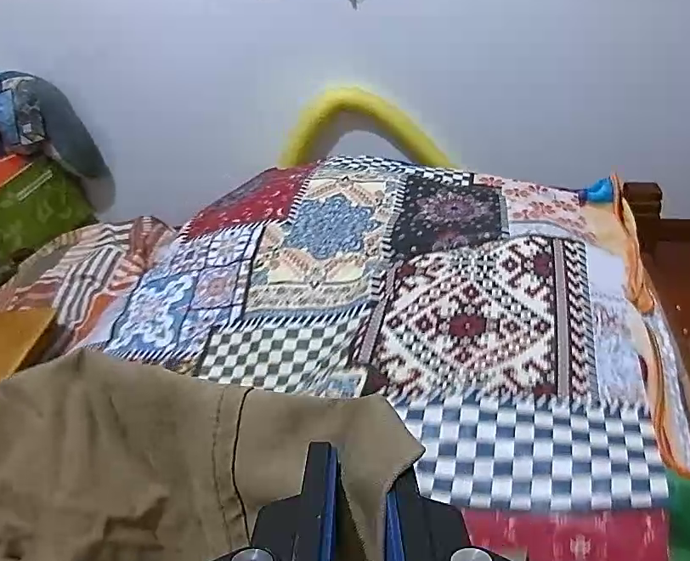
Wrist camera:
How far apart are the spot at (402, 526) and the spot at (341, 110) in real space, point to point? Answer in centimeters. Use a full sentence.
The distance from the spot at (402, 526) to the spot at (341, 110) is 145 cm.
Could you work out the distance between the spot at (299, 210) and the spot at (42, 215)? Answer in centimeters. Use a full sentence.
Between the spot at (299, 210) and the spot at (42, 215), the distance is 123 cm.
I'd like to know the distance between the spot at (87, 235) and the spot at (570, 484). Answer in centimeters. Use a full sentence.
The estimated distance from the spot at (570, 484) to the spot at (87, 235) is 114 cm.
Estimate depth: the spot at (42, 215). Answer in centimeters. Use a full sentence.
The spot at (42, 215) is at a depth of 152 cm.
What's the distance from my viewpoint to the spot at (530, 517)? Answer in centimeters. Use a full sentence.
The distance between the lens and the spot at (530, 517) is 32 cm.
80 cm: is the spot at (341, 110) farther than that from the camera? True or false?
true
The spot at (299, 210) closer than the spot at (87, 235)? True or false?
true
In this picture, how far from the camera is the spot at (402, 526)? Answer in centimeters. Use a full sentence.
The spot at (402, 526) has a depth from the camera of 9 cm.
